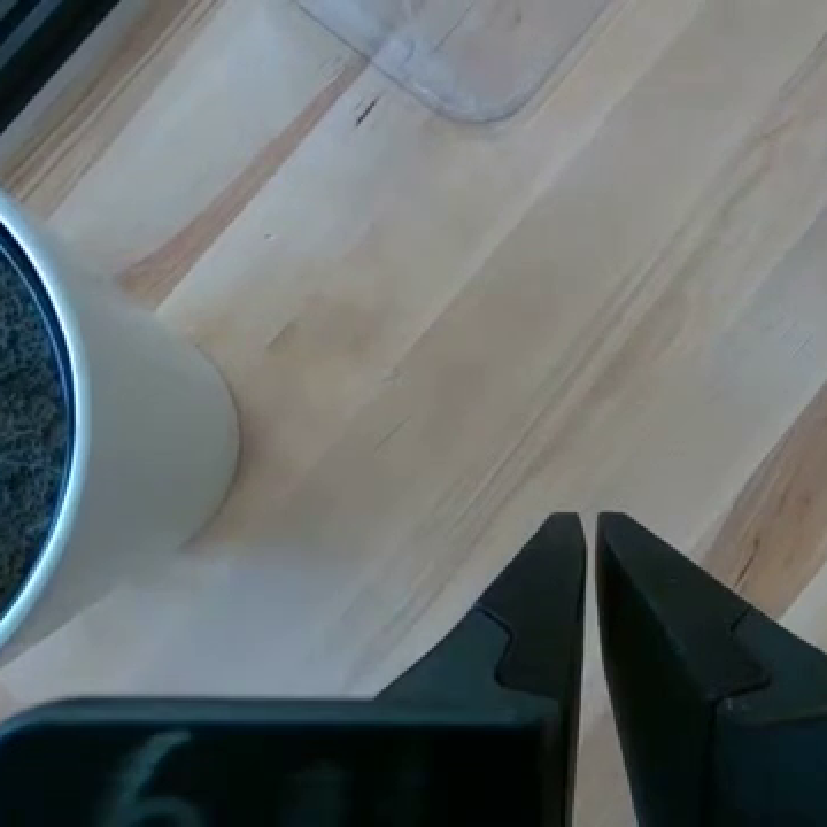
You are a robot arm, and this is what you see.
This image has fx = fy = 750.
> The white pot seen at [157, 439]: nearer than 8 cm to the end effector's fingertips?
No
